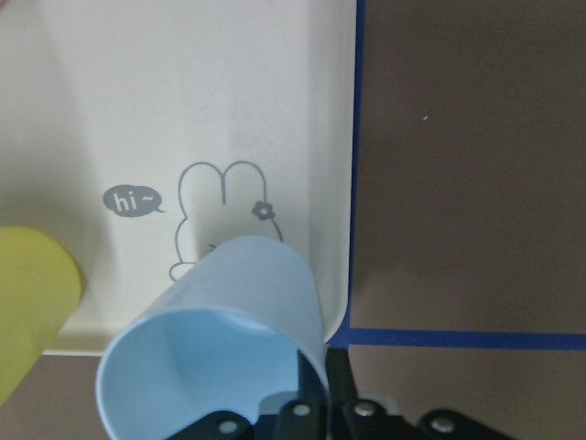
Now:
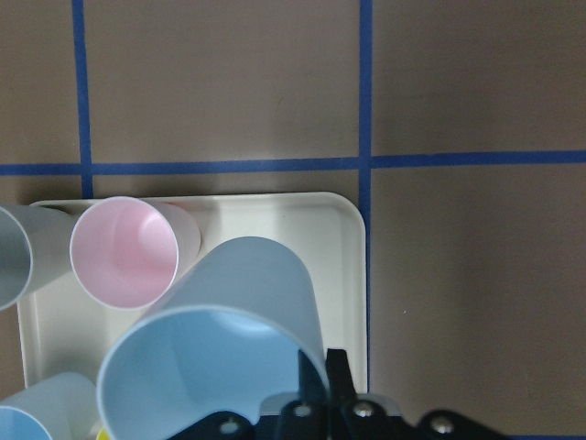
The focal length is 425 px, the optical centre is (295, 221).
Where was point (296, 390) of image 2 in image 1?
moved
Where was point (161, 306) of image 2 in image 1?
moved
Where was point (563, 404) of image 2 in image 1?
out of view
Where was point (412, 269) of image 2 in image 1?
[449, 27]
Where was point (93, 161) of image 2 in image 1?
out of view
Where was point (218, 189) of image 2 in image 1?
out of view
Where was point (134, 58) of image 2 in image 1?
out of view
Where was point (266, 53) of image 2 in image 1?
out of view
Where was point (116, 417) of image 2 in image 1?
moved
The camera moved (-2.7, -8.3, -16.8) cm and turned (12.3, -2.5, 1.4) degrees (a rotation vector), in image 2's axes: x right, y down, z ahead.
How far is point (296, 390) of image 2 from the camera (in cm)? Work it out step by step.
Match in image 1: it moved, so can't triangulate
Depth: about 17.4 cm
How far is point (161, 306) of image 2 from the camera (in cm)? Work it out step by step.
Match in image 1: it moved, so can't triangulate
Depth: about 13.4 cm
